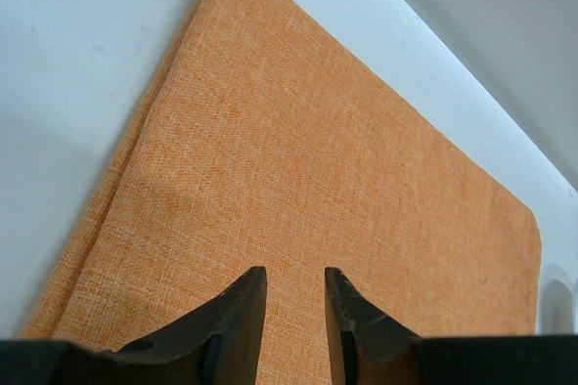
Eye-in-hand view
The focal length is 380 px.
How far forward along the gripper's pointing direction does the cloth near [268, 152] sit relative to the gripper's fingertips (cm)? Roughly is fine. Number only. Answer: 12
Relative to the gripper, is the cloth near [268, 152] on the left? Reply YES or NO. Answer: YES.
